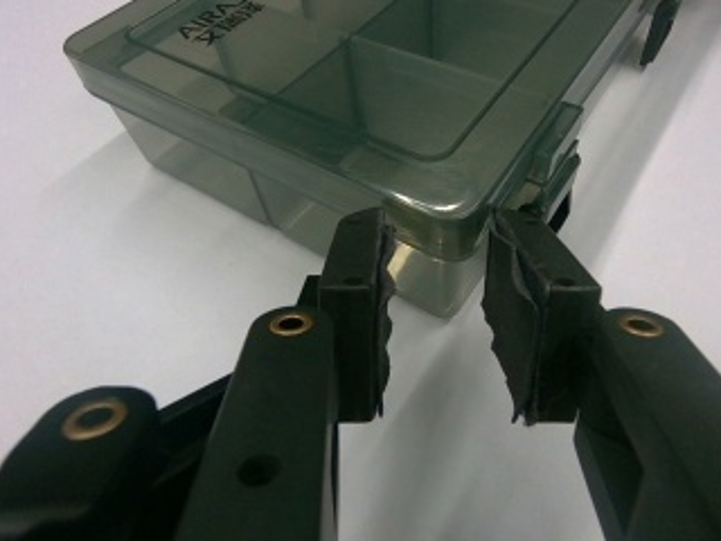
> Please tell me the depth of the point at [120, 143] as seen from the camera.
196 mm
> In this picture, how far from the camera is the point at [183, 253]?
159 mm
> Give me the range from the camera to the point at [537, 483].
107 mm
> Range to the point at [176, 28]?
150 mm
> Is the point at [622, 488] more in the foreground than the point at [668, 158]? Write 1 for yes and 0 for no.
1
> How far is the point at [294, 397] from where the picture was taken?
59 mm
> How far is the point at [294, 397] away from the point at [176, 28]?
134 mm
